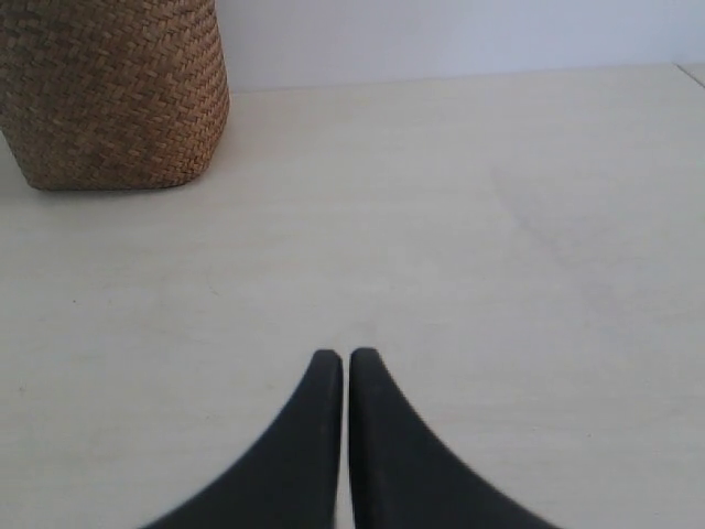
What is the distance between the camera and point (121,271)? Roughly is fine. about 0.41 m
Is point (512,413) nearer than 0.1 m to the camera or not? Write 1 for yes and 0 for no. 0
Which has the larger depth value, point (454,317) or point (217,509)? point (454,317)
